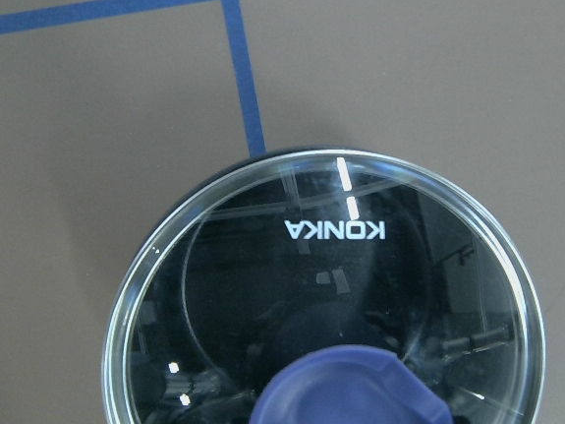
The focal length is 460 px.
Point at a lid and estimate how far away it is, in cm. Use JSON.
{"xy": [246, 262], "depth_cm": 24.1}
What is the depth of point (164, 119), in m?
0.263
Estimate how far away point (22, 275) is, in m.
0.264
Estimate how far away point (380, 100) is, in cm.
27.3
